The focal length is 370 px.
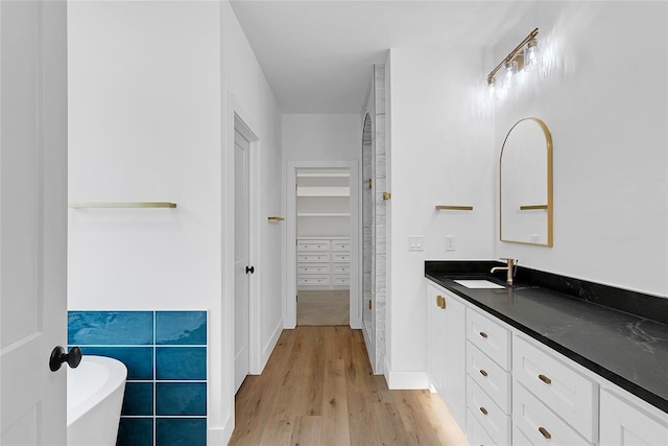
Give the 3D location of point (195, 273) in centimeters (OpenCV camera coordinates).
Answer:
(-75, 27, 202)

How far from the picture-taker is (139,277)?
202cm

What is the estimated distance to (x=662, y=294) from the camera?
55.4 inches

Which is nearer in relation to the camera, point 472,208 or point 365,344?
point 472,208

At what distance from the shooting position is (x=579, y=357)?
42.3 inches

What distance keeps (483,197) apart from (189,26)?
2.22 m

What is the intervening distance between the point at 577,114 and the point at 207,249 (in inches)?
80.0

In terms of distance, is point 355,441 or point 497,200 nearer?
point 355,441

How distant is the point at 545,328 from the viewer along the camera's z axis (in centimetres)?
135

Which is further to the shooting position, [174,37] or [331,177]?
[331,177]

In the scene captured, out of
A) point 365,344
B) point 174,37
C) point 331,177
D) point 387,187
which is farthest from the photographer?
point 331,177

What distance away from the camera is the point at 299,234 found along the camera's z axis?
7.32m

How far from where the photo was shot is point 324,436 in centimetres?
221

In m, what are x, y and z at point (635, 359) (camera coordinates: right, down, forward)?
(0.84, 0.38, 1.04)

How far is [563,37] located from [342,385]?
2675 mm

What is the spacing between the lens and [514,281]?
8.13 feet

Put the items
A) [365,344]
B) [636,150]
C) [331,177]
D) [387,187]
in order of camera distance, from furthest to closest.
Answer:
[331,177], [365,344], [387,187], [636,150]

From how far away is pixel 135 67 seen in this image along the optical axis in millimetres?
2018

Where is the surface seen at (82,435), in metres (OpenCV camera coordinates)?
(-0.98, 0.83, 1.47)

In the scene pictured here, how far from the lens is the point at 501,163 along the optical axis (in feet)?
8.76

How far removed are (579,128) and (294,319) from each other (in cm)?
354

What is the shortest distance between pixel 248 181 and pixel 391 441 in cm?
213

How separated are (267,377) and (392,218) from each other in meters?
1.64
